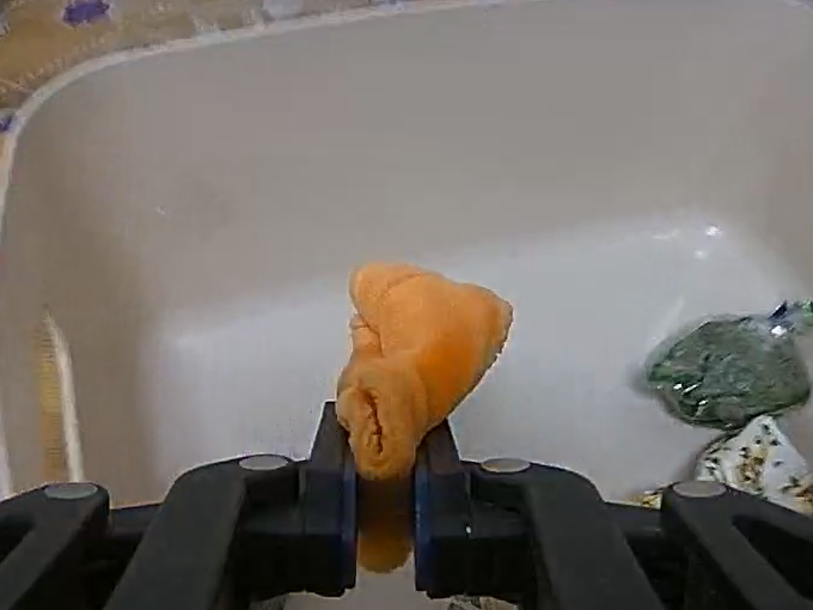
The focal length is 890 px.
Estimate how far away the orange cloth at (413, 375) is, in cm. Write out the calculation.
Real size: about 2.1 cm
Endpoints: (346, 367), (476, 383)
Size in the image = sqrt((476 - 346)^2 + (383 - 367)^2) = 131 px
Depth = focal length * real size / size in the image = 890 * 2.1 / 131 = 14.3 cm
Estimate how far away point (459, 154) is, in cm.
31.6
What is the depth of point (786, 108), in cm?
32.4
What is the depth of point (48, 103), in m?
0.234
